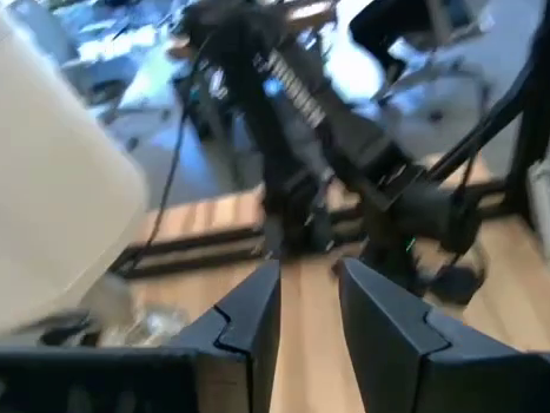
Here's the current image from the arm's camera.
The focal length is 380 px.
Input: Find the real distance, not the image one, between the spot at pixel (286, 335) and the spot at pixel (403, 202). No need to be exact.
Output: 11 inches
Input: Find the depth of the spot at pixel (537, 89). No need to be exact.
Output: 19 inches
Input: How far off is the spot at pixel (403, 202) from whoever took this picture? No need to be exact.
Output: 16 inches
